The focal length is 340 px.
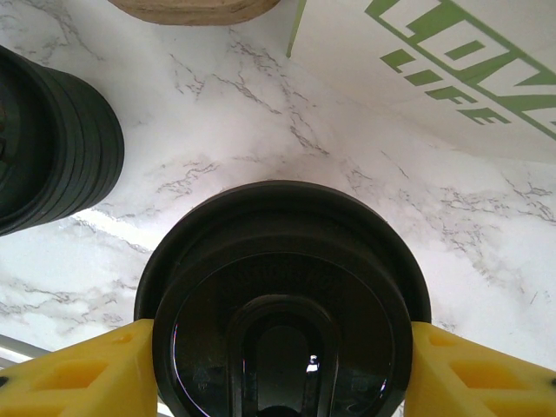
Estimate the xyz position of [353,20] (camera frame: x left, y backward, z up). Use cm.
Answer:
(-2.3, -10.5, 5.9)

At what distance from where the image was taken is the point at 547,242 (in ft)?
0.76

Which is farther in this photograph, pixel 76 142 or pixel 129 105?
pixel 129 105

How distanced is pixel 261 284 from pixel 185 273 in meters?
0.02

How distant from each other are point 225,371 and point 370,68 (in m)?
0.12

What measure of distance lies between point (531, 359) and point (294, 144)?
0.23 meters

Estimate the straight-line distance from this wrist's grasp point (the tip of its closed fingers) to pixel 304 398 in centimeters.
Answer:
1.5

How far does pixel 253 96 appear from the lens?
211 mm

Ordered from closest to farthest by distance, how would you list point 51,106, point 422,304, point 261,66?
point 422,304 < point 51,106 < point 261,66

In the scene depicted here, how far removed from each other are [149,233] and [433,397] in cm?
19.9

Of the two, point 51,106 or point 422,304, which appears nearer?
point 422,304

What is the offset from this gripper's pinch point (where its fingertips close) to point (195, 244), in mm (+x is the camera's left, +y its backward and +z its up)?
(23, -1, 27)

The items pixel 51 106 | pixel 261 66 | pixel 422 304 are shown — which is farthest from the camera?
pixel 261 66

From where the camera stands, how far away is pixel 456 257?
0.23 m

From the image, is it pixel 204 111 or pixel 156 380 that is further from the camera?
pixel 204 111

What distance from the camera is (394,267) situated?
9.7 centimetres

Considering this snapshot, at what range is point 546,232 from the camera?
22.9 cm

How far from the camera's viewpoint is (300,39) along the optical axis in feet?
0.51

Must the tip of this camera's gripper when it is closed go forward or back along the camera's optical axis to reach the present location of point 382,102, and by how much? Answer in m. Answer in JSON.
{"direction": "forward", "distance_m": 0.074}

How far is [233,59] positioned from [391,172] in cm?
12.1

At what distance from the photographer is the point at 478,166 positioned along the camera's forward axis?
22.0 cm

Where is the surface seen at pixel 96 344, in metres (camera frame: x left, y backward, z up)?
(0.041, -0.078, -0.031)

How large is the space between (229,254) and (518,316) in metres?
0.25

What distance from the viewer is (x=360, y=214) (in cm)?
9.4

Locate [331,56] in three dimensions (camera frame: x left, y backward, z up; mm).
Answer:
(-24, -150, 68)

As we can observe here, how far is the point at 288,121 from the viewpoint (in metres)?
0.21

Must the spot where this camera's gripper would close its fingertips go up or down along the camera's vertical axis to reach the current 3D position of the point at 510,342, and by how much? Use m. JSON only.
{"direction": "down", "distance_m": 0.060}
